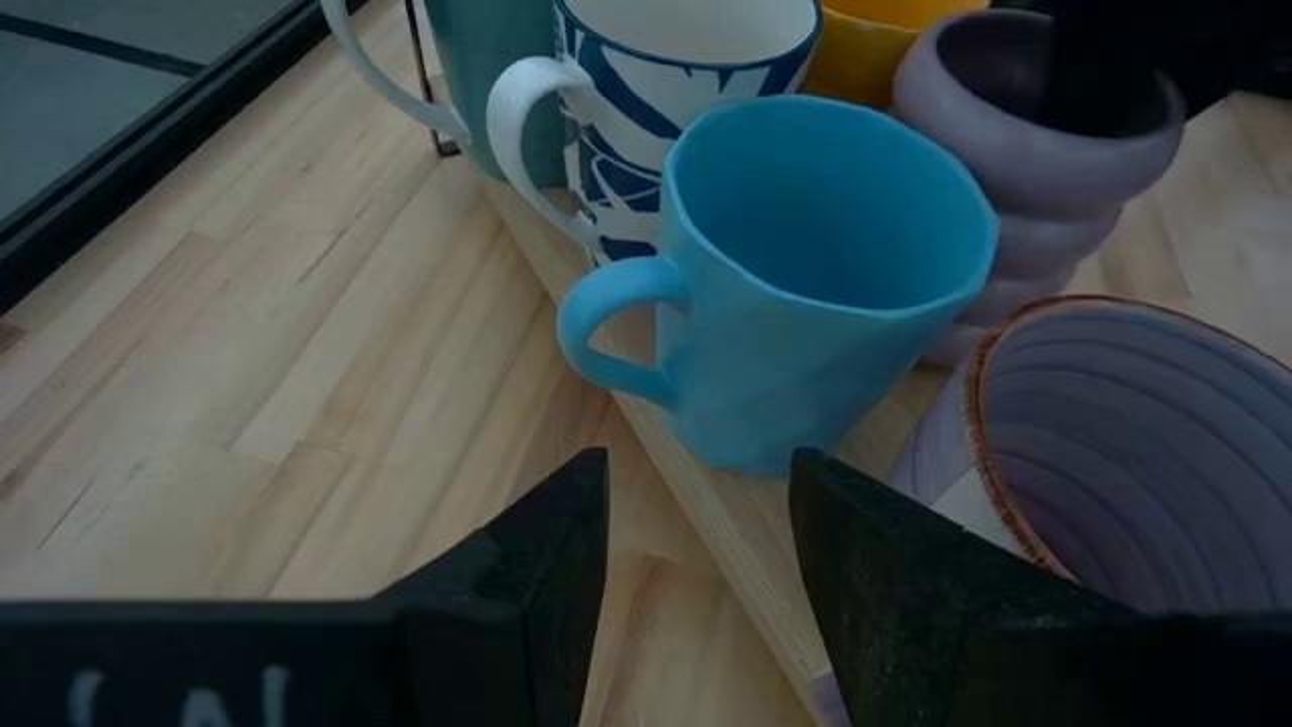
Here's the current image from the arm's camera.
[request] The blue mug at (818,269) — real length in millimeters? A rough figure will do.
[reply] 117 mm
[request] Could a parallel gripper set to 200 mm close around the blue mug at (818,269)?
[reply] yes
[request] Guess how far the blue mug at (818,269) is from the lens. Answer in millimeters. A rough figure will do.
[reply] 222 mm
